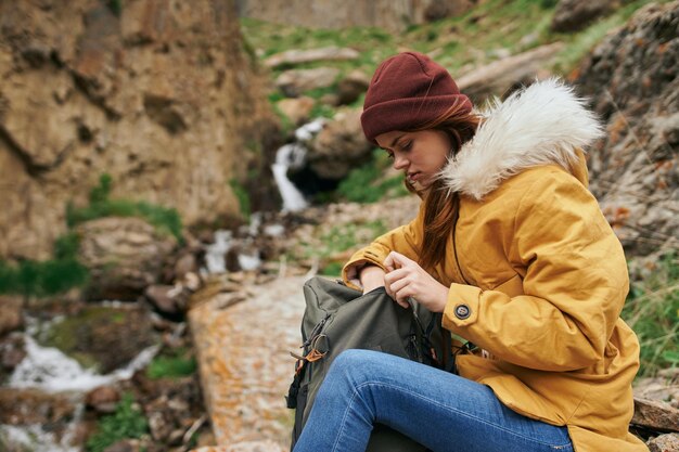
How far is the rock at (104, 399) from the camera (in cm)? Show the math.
Endpoints: (85, 399), (119, 399)
True size: about 31.3 cm
Size in pixels = 119 - 85 = 34 px
Focal length: about 470 px
Depth = focal length * true size / size in pixels = 470 * 31.3 / 34 = 432.7 cm
